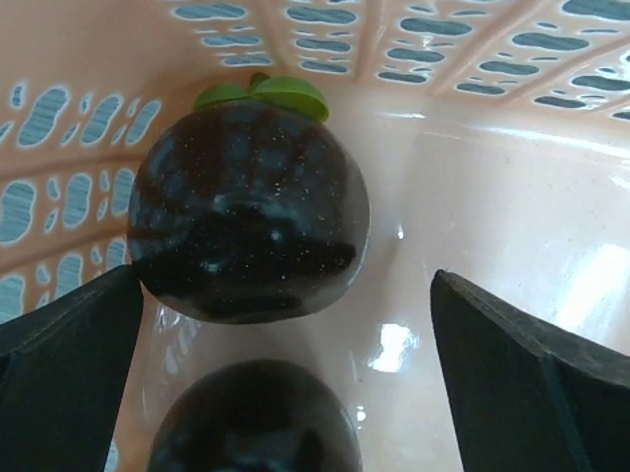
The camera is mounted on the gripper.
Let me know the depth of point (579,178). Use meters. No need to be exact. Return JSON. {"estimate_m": 0.17}
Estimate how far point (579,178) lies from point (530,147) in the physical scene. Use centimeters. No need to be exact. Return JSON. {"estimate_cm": 2}
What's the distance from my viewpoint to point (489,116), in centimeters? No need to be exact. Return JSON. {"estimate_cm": 17}
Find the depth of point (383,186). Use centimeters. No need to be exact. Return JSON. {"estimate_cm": 18}
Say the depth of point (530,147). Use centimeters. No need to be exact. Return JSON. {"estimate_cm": 17}
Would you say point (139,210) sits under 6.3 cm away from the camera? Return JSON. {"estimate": false}
